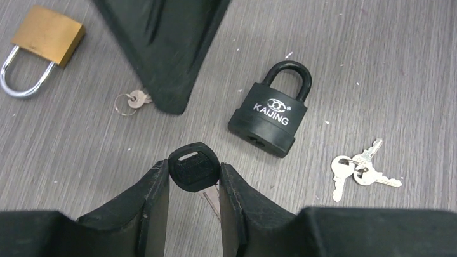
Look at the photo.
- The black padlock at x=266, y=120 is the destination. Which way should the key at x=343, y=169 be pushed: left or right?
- Left
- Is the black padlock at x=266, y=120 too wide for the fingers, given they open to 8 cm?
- No
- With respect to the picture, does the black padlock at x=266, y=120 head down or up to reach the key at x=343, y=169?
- Down
